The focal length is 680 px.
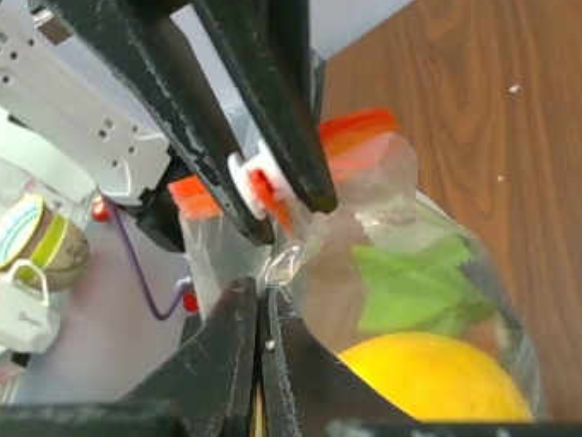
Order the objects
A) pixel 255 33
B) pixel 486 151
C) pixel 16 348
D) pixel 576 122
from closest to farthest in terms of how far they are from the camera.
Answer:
pixel 255 33 < pixel 576 122 < pixel 486 151 < pixel 16 348

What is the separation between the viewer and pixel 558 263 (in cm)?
41.9

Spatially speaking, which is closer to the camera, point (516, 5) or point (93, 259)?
point (516, 5)

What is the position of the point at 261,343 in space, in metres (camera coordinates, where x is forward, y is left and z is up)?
(0.108, 0.005, -0.020)

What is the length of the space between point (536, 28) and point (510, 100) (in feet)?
0.239

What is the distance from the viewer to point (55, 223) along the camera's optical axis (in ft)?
3.007

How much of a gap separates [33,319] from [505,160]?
0.655 metres

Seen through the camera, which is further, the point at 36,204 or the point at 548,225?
the point at 36,204

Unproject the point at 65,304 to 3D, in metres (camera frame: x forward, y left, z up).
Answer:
(0.947, 0.321, -0.122)

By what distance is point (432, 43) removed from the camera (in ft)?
2.145

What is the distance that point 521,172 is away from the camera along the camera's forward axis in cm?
48.2

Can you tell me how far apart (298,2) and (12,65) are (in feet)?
1.229

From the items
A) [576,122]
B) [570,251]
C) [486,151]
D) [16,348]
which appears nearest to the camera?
[570,251]

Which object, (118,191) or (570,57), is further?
(118,191)

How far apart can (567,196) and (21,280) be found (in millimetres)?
716

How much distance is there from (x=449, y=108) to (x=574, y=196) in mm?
171

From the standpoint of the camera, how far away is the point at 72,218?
1015 millimetres

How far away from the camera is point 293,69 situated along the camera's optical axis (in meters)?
0.150

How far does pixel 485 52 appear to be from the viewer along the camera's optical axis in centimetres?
58.6

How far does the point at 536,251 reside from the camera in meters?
0.436

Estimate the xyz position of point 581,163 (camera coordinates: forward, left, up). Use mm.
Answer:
(447, -190, 36)

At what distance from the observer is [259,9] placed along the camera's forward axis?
135 mm

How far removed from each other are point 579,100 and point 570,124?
0.021 m
